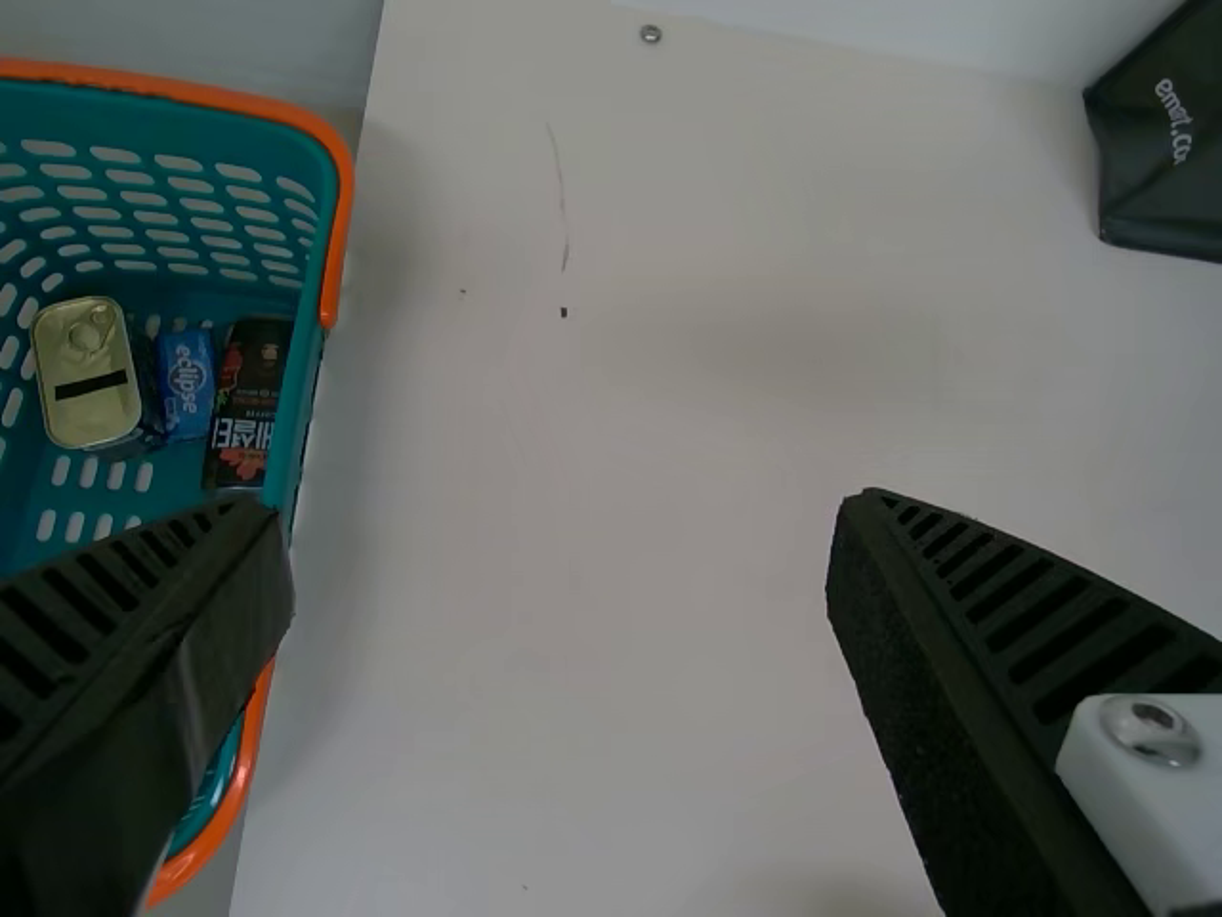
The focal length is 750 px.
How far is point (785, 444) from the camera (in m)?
0.430
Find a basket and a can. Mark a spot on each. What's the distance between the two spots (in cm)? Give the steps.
Basket: pixel (331, 211), depth ≈ 35.6 cm
Can: pixel (86, 373), depth ≈ 47.1 cm
Gap in the image plane ≈ 21.1 cm
Depth gap = 47.1 - 35.6 = 11.5 cm
Straight-line distance = sqrt(gap in the image plane^2 + depth gap^2) = sqrt(21.1^2 + 11.5^2) = 24.0 cm
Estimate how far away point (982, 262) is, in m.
0.483
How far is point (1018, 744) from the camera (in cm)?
6.9
